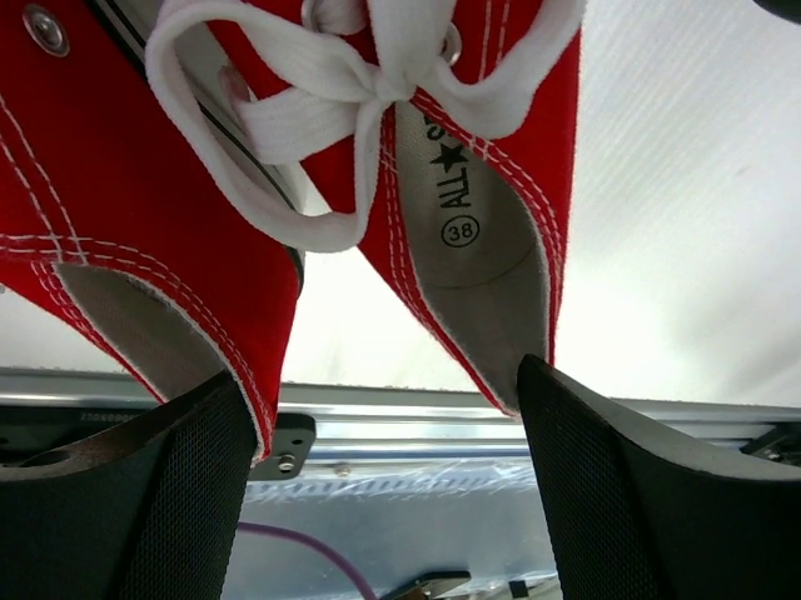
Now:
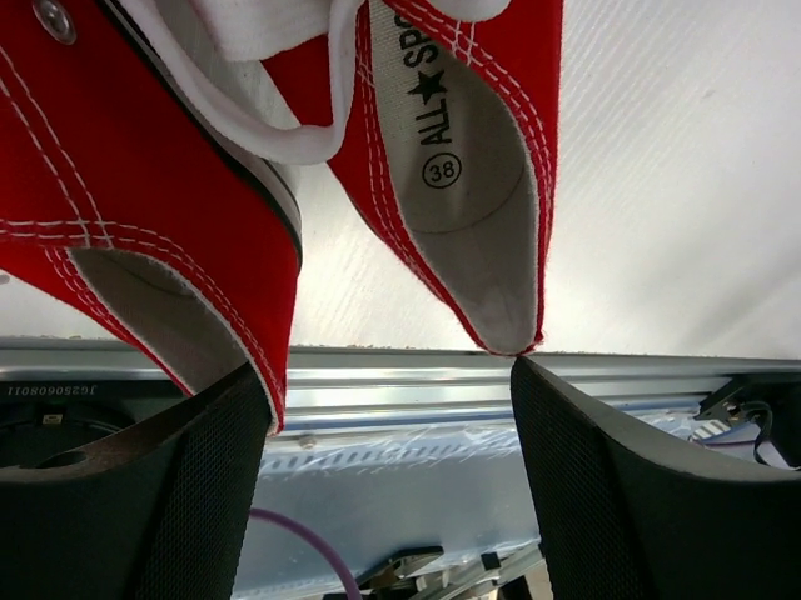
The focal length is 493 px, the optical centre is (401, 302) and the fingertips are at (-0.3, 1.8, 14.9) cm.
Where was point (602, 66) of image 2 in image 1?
[634, 150]
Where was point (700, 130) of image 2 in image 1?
[733, 202]
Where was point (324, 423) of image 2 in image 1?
[359, 453]
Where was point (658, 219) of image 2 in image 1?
[693, 279]
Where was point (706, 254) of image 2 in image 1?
[743, 311]
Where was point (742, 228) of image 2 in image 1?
[781, 288]
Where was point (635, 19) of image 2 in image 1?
[665, 110]
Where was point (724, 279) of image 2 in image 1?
[763, 333]
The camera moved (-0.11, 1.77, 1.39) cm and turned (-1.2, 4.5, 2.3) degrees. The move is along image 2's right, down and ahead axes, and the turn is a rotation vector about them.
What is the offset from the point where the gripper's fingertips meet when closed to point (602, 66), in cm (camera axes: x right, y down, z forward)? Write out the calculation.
Same point in image 1: (634, 150)
Lens distortion: small
Corrected for the turn = (634, 150) rotated by (1.2, -4.5, -2.3) degrees = (583, 136)
Shift in y = 136 - 66 = 70 px
Pixels from centre = 136 - 302 = -166 px
Depth = (focal length · move down - pixels from centre · move ahead) / shift = (493 · 1.77 - (-166) · 1.39) / 70 = (872.61 - (-230.74)) / 70 = 1103.35 / 70 = 15.8 cm
Right of the camera = (x - centre x) · depth / focal length = (602 - 401) · 15.8 / 493 = 6.4 cm
Down from the camera = (y - centre y) · depth / focal length = (66 - 302) · 15.8 / 493 = -7.6 cm
Offset = (right, down, depth) - fingertips = (6.4, -7.6, 15.8) - (-0.3, 1.8, 14.9) = (6.7, -9.4, 0.9) cm
Between the fingers? no
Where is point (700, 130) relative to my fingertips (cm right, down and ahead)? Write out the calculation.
Same point in image 1: (733, 202)
Lens distortion: small
Corrected for the turn = (733, 202) rotated by (1.2, -4.5, -2.3) degrees = (677, 184)
Shift in y = 184 - 130 = 54 px
Pixels from centre = 184 - 302 = -118 px
Depth = (focal length · move down - pixels from centre · move ahead) / shift = (493 · 1.77 - (-118) · 1.39) / 54 = (872.61 - (-164.02)) / 54 = 1036.63 / 54 = 19.2 cm
Right of the camera ≈ 11.8 cm
Down from the camera ≈ -6.8 cm
Offset = (right, down, depth) - fingertips = (11.8, -6.8, 19.2) - (-0.3, 1.8, 14.9) = (12.1, -8.6, 4.3) cm
Between the fingers? no
